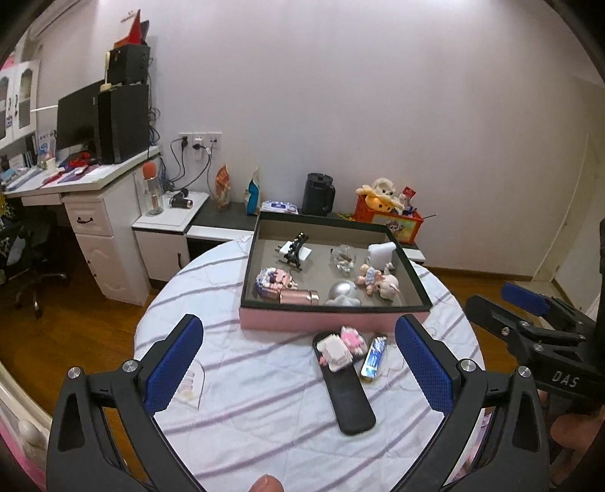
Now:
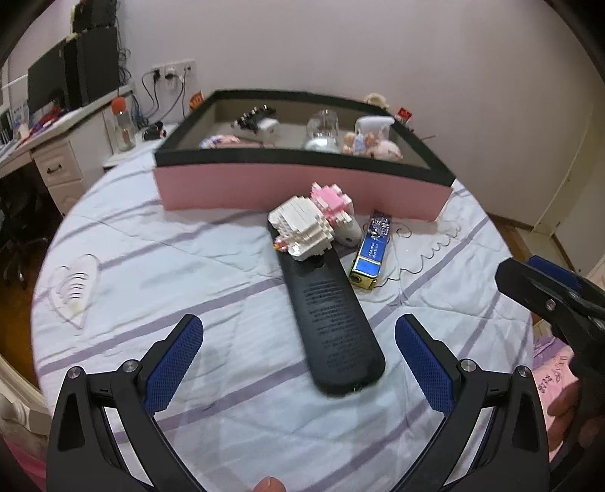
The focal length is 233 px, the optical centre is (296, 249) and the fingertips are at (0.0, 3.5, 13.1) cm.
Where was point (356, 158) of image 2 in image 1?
[368, 308]
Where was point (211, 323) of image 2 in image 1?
[287, 403]
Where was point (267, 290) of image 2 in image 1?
[316, 385]
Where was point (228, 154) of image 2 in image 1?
[292, 308]
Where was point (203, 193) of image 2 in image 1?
[272, 324]
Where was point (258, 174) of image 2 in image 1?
[309, 318]
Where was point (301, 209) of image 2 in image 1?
[337, 346]
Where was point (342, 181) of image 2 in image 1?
[358, 320]
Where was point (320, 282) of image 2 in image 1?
[343, 381]
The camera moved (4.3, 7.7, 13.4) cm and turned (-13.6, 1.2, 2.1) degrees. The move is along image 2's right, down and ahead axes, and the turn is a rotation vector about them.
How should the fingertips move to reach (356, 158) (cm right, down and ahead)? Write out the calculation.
Match in image 1: (368, 308)
Lens distortion: too large to triangulate
Estimated depth ≈ 17.3 cm
Right of the camera ≈ 4.7 cm
Down from the camera ≈ -7.2 cm
From the fingertips = (right, down, depth) − fingertips = (4.7, -7.2, 17.3) − (0.0, 3.5, 13.1) = (4.7, -10.7, 4.2) cm
Would closing now pinch that exact spot? no
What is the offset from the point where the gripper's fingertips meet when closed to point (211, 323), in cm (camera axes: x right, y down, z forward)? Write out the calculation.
Match in image 1: (287, 403)
Lens distortion: too large to triangulate
Estimated depth ≈ 13.2 cm
Right of the camera ≈ -5.3 cm
Down from the camera ≈ 4.5 cm
From the fingertips = (right, down, depth) − fingertips = (-5.3, 4.5, 13.2) − (0.0, 3.5, 13.1) = (-5.3, 1.0, 0.1) cm
Would closing now pinch that exact spot? no
